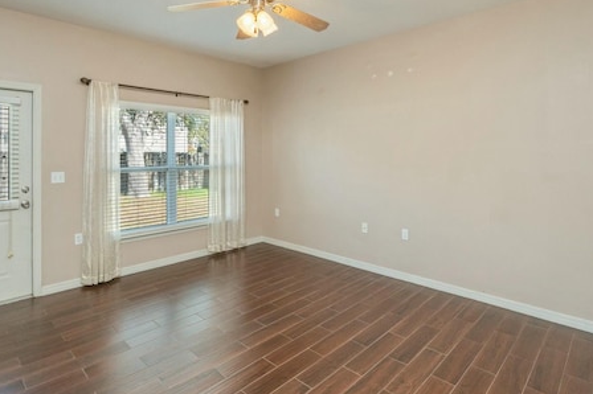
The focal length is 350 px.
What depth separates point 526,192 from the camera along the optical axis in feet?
10.7

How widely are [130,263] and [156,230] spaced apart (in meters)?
0.48

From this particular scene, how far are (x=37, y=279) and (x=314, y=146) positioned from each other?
139 inches

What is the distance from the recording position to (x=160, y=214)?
452 cm

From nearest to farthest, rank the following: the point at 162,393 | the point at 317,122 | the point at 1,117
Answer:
the point at 162,393
the point at 1,117
the point at 317,122

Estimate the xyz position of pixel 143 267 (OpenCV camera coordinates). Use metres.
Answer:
(-1.88, 0.85, 4.31)

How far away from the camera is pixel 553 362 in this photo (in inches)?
102

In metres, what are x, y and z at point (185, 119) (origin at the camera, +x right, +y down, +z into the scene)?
(-1.51, -1.07, 4.65)

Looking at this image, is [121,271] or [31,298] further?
[121,271]

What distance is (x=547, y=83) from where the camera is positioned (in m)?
3.05

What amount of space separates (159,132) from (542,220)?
13.9 ft

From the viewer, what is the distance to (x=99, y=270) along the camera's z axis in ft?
12.6

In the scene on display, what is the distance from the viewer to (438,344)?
2.80 meters

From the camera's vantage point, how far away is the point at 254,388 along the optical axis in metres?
2.23

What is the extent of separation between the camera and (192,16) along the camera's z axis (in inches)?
129

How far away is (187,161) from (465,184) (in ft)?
11.2

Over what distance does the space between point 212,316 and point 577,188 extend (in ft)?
10.7

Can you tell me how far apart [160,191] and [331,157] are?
2.29 meters

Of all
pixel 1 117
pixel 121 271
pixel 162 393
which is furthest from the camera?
pixel 121 271

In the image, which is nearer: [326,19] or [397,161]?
[326,19]

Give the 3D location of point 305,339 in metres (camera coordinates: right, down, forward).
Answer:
(0.06, 1.08, 2.83)

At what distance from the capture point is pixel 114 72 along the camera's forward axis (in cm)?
382

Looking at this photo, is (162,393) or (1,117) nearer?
(162,393)
